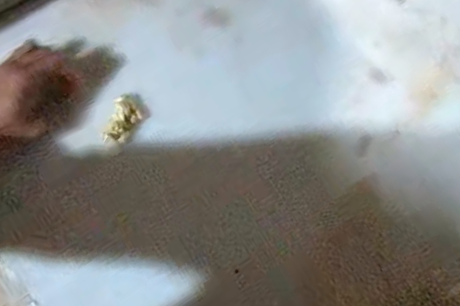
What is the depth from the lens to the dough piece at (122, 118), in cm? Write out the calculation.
Edge pixels: (134, 93), (117, 144)
Physical size across the line of sight: about 6.3 cm
Size in the image = sqrt((134 - 117)^2 + (144 - 93)^2) = 54 px
Focal length: about 470 px
Distance from the camera = focal length * physical size / size in the image = 470 * 6.3 / 54 = 54.8 cm
